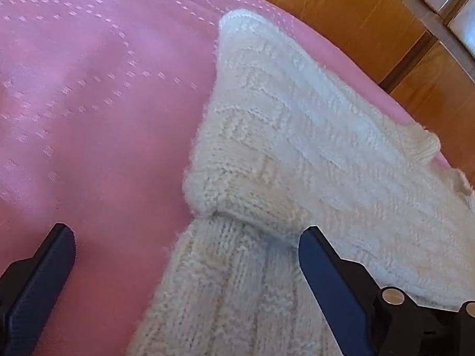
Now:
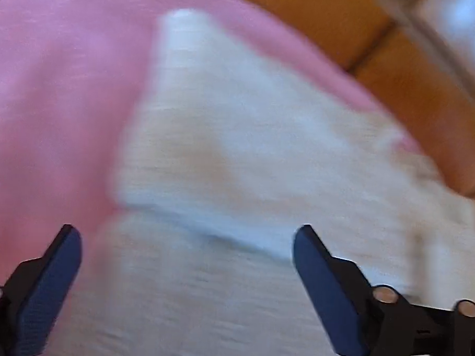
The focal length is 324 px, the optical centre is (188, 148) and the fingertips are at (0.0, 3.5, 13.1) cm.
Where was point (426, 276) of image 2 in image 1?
[472, 288]
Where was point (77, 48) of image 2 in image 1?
[125, 43]
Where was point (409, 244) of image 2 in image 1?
[458, 256]
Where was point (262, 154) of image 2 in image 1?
[329, 160]
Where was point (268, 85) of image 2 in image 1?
[324, 92]
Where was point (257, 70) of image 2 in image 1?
[315, 75]
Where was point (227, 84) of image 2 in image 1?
[291, 87]
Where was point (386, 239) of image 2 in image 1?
[439, 251]
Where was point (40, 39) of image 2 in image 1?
[85, 32]
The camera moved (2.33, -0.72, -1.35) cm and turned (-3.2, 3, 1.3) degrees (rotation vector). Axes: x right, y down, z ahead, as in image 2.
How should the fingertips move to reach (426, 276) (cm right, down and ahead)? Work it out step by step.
Same point in image 1: (472, 288)
Lens distortion: too large to triangulate
Depth: about 18.8 cm
Right of the camera: about 18.6 cm
Down from the camera: about 10.1 cm
From the fingertips = (right, down, depth) - fingertips = (18.6, 10.1, 18.8) - (0.0, 3.5, 13.1) = (18.6, 6.6, 5.7) cm
If I closed now, would that point be between the fingertips? no
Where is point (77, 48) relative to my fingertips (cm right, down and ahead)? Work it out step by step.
Same point in image 1: (125, 43)
Lens distortion: too large to triangulate
Depth: about 19.1 cm
Right of the camera: about -7.1 cm
Down from the camera: about -6.4 cm
From the fingertips = (right, down, depth) - fingertips = (-7.1, -6.4, 19.1) - (0.0, 3.5, 13.1) = (-7.1, -9.9, 6.0) cm
If I closed now, would that point be between the fingertips? no
